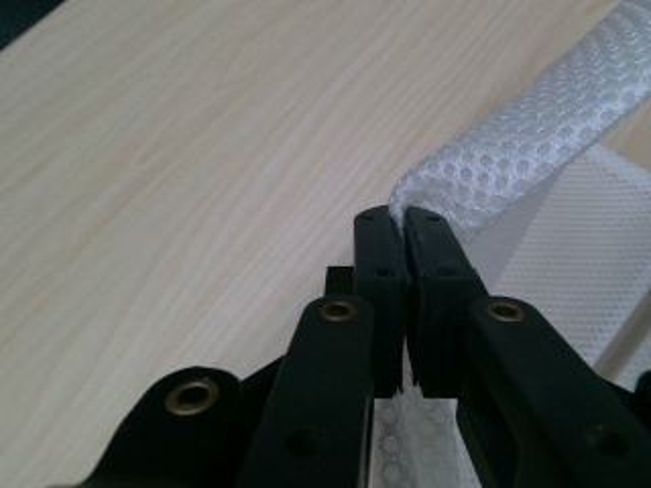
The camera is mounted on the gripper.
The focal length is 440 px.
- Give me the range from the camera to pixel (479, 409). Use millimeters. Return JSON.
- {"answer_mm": 74}
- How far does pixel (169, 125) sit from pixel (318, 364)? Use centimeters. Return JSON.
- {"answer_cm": 28.2}
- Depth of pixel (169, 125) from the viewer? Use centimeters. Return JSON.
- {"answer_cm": 30.8}
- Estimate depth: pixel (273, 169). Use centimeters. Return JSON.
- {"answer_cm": 28.4}
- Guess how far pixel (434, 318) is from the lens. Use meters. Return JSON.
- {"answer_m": 0.082}
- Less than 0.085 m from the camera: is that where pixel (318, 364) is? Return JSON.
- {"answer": true}
